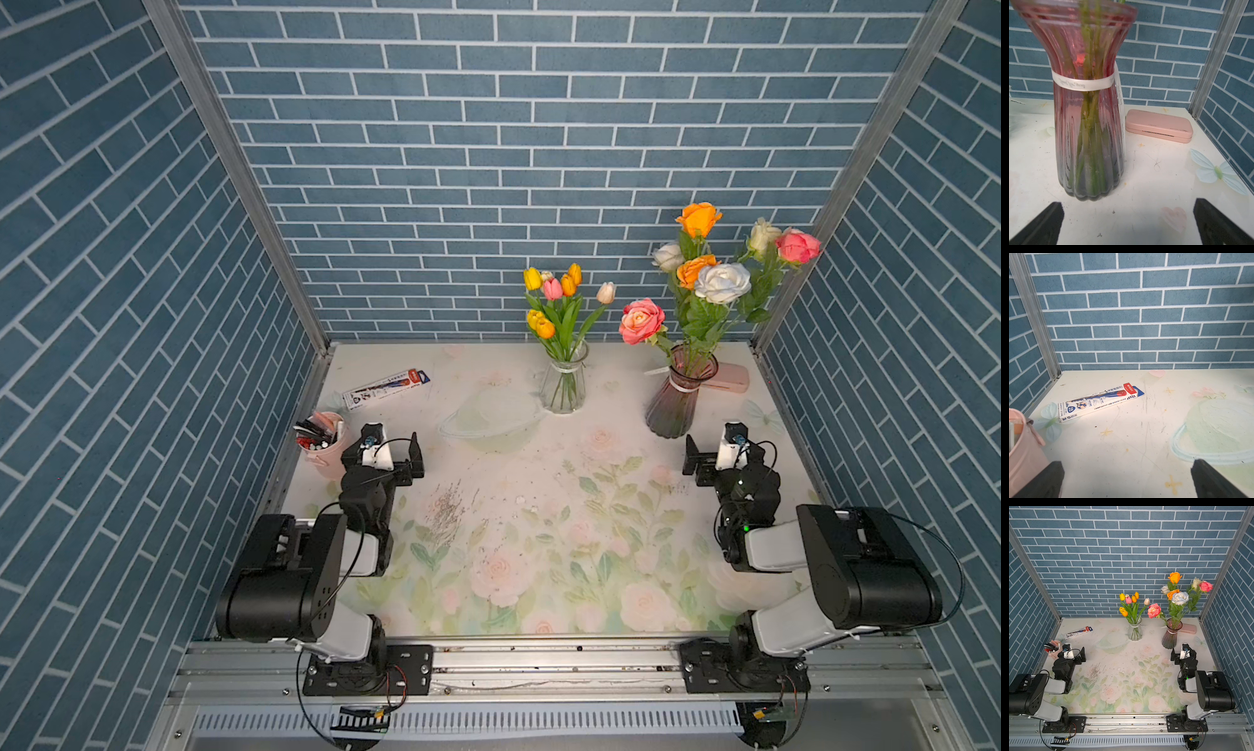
- Up or down in image to aim the jaws at the purple-pink vase seen at x=1090, y=127: up
- end effector lateral offset to the purple-pink vase seen at x=1090, y=127 (cm): left by 3.8
